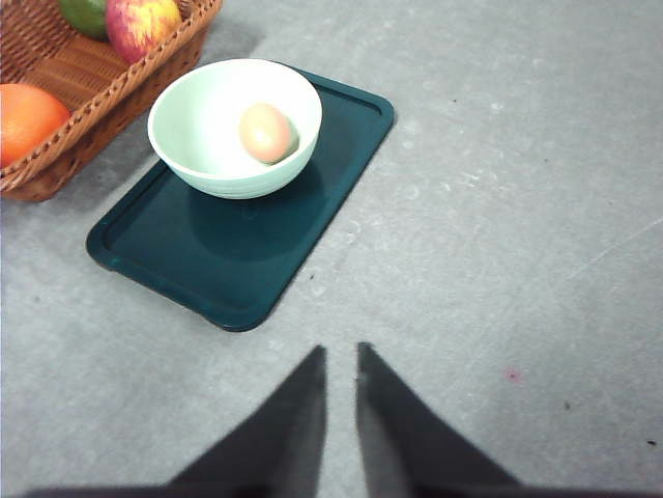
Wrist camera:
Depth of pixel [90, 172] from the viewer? Approximately 41.7 cm
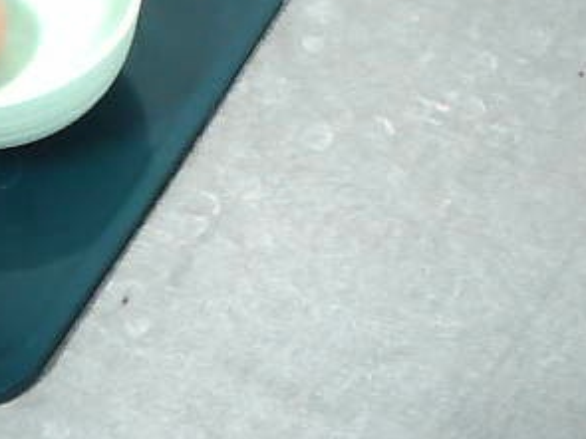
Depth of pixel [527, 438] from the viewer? Approximately 33.7 cm
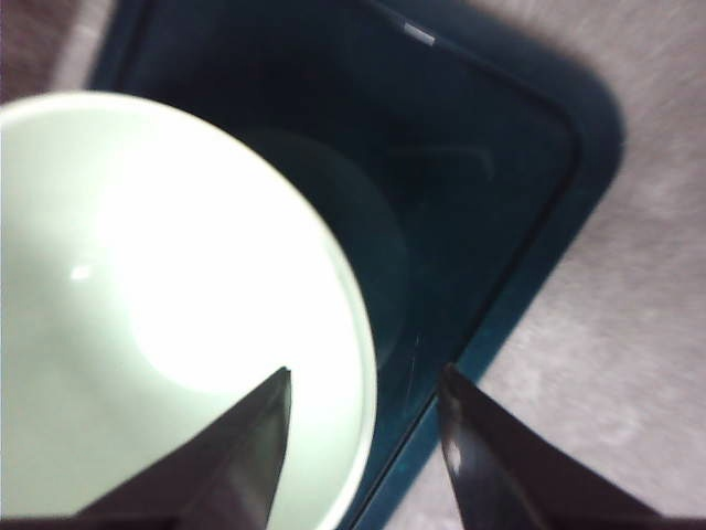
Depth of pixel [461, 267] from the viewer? Approximately 16.1 cm
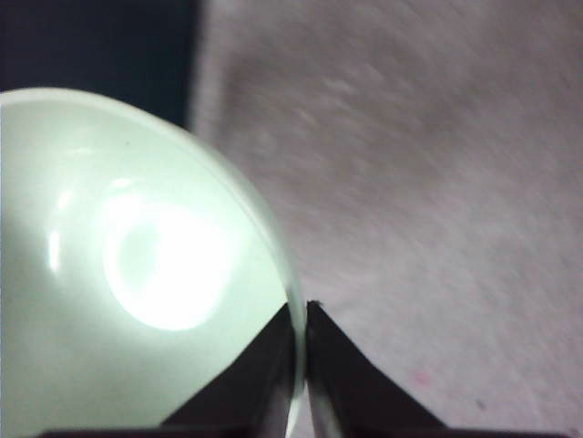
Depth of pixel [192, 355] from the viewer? Approximately 15.7 cm
